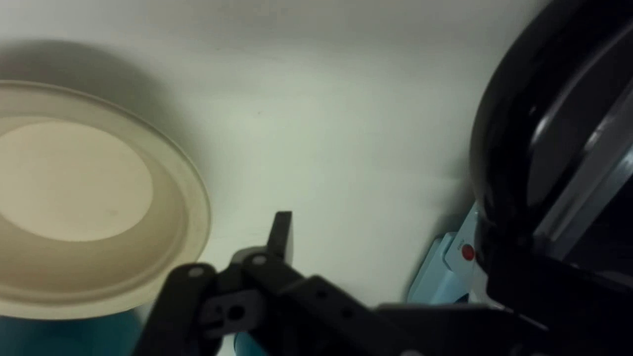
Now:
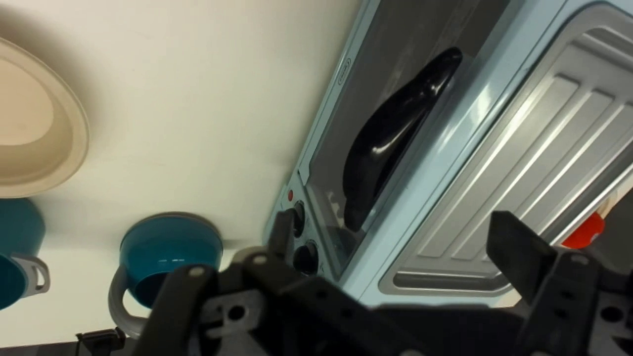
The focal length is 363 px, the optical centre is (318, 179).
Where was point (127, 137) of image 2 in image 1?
[246, 204]
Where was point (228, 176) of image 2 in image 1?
[369, 232]
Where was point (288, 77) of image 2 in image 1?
[461, 89]
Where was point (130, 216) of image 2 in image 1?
hidden
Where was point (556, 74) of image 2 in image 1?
out of view
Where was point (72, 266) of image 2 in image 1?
out of view
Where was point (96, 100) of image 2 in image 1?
[208, 162]
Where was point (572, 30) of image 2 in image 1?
out of view
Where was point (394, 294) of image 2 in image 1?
out of view
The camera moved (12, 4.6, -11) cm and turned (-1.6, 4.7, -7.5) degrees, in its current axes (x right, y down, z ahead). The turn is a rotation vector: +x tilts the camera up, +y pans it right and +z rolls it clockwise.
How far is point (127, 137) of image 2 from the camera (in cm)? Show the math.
Match in image 1: (246, 204)
Lens distortion: small
With the camera's turn undone = (246, 204) rotated by (1.6, -4.7, 7.5) degrees = (213, 182)
Shift in x = 213 - 127 = 86 px
Pixels from centre = 213 - 318 = -105 px
Depth = (focal length * move right - pixels from centre * move ahead) / shift = (363 * 12 - (-105) * (-11)) / 86 = (4356 - 1155) / 86 = 3201 / 86 = 37.2 cm
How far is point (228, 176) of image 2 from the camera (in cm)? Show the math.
Match in image 1: (369, 232)
Lens distortion: small
With the camera's turn undone = (369, 232) rotated by (1.6, -4.7, 7.5) degrees = (332, 226)
Shift in x = 332 - 228 = 104 px
Pixels from centre = 332 - 318 = 14 px
Depth = (focal length * move right - pixels from centre * move ahead) / shift = (363 * 12 - 14 * (-11)) / 104 = (4356 - (-154)) / 104 = 4510 / 104 = 43.4 cm
